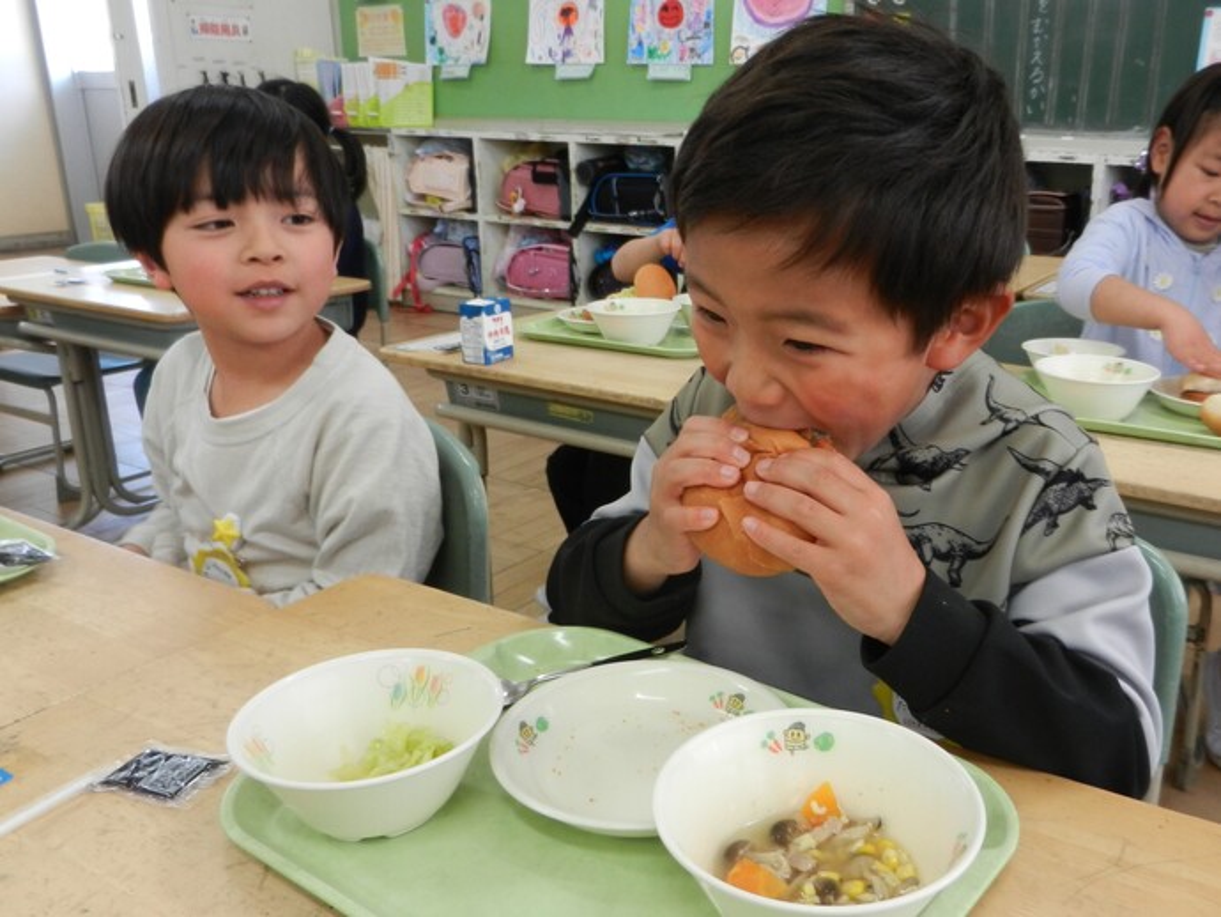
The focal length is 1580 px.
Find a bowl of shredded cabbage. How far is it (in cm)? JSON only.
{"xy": [368, 739], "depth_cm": 89.1}
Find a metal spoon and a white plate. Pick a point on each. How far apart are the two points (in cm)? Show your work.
Metal spoon: pixel (545, 677), depth ~ 95.3 cm
White plate: pixel (611, 739), depth ~ 91.7 cm
Gap in the image plane ~ 5.0 cm
Depth gap = 95.3 - 91.7 = 3.6 cm
Straight-line distance = sqrt(gap in the image plane**2 + depth gap**2) = sqrt(5.0**2 + 3.6**2) = 6.2 cm
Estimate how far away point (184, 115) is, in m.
1.320
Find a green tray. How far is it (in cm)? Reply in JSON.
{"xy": [584, 339], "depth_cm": 201.0}
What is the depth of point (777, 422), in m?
0.910
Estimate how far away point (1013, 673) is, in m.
0.877
